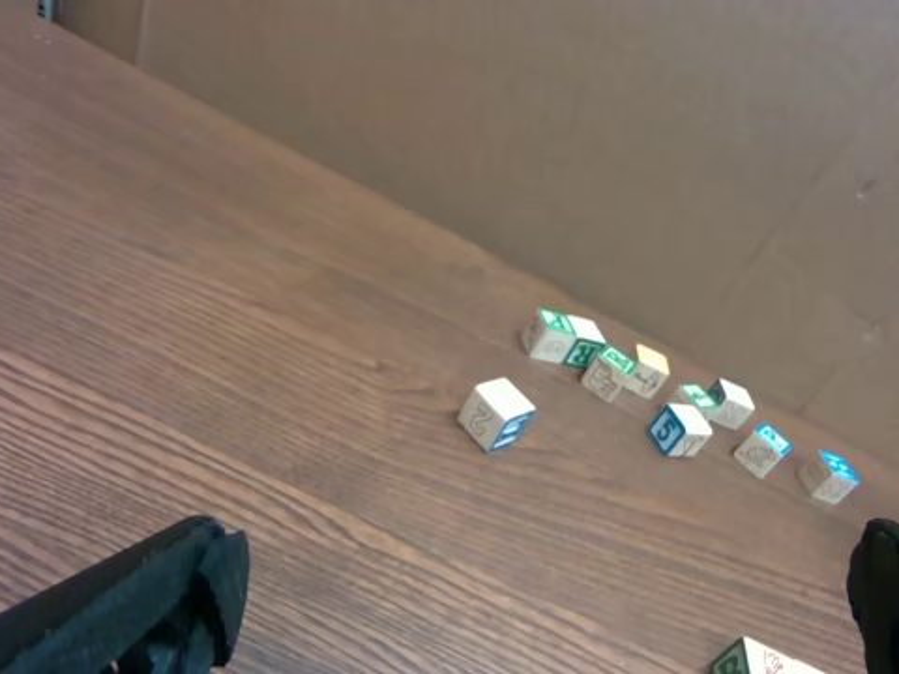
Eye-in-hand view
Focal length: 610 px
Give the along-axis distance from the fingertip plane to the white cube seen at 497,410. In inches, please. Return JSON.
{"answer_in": 9.2}

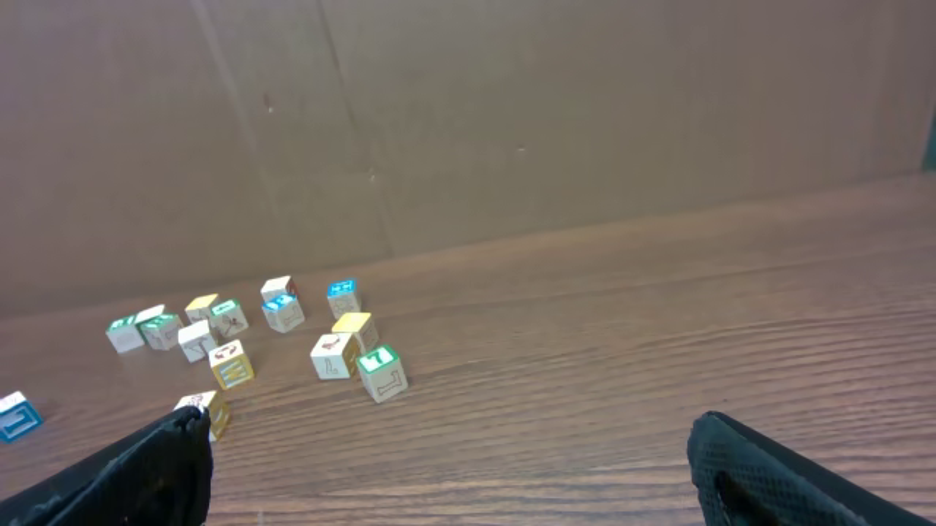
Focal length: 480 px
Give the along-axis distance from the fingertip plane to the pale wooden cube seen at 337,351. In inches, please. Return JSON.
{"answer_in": 10.7}

